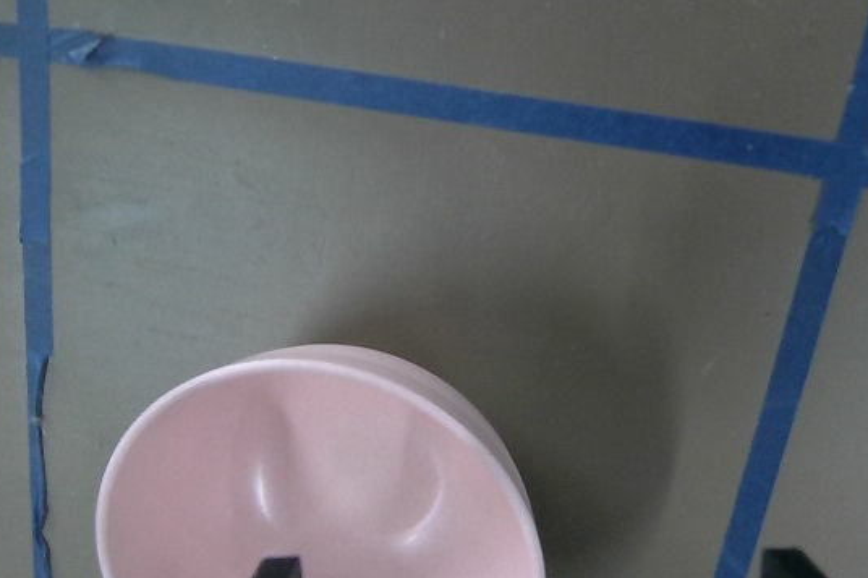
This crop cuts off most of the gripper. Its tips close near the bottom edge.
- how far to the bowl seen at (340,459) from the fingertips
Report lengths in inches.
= 3.9
